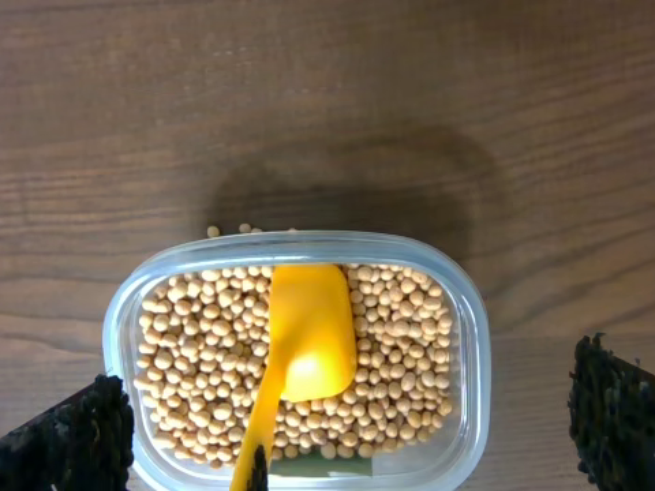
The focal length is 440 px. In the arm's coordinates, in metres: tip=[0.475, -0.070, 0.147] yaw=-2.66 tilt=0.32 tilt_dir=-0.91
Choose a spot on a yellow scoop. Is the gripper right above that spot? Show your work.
Yellow scoop: at (309, 340)
Where the gripper would land: (348, 295)
Gap right in the picture ≈ -0.015 m
Gap up in the picture ≈ -0.014 m
Picture right, in the arm's axes = (cos(yaw), sin(yaw)) = (cos(-2.66), sin(-2.66)) = (-0.886, -0.463)
Picture up, in the arm's axes = (-sin(yaw), cos(yaw)) = (0.463, -0.886)
Move = gap right × picture right + gap up × picture up = -0.015 × (-0.886, -0.463) + (-0.014) × (0.463, -0.886) = (0.007, 0.019) m
New position = tip + move = (0.475, -0.070) + (0.007, 0.019) = (0.482, -0.051) m
Distance to move = √(0.007² + 0.019²) = 0.02025 m
Lined up (within 0.02 m)? 0.02025 ≥ 0.02, so no
